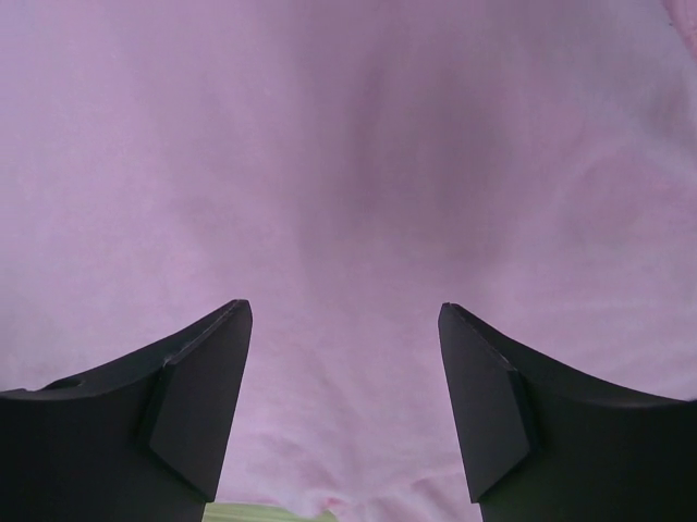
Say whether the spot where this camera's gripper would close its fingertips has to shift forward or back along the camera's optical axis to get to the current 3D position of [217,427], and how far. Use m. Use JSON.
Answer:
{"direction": "back", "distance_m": 0.034}

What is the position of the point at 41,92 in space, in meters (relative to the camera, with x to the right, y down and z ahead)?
(-0.152, -0.083, 0.209)

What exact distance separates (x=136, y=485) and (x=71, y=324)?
245 millimetres

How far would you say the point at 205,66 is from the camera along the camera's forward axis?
17.7cm

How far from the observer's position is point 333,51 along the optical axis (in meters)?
0.159

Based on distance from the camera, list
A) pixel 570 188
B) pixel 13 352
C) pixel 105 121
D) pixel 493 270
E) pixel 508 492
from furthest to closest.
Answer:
pixel 13 352 → pixel 105 121 → pixel 493 270 → pixel 570 188 → pixel 508 492

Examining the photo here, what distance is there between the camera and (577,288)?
16.4 cm

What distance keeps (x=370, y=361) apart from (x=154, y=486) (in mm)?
138

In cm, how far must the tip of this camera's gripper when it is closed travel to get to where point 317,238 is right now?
5.2

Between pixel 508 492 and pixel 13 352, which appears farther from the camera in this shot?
pixel 13 352

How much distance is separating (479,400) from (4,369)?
367 mm

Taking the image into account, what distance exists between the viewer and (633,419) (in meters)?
0.048

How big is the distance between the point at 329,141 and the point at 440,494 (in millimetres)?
192

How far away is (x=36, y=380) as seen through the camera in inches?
12.25

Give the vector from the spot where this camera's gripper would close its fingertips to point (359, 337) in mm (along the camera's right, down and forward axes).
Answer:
(7, 19, 56)

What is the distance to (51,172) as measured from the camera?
22.7cm

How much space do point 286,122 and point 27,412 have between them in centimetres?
14.8

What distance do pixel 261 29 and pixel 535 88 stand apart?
0.341 ft

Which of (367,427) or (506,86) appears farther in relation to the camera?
(367,427)

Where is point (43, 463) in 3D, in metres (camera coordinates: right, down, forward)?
(-0.040, 0.027, 0.055)

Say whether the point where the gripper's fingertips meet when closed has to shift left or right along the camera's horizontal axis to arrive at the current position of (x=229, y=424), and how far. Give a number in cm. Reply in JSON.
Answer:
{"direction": "left", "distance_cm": 3.3}

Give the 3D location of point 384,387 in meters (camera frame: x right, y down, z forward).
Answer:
(0.017, 0.063, 0.212)

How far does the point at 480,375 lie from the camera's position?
0.104 meters

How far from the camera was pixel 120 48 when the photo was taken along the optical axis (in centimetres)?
18.6

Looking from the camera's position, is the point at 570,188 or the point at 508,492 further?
the point at 570,188

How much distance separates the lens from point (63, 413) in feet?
0.177

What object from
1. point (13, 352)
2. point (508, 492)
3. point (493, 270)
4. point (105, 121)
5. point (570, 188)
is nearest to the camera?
point (508, 492)
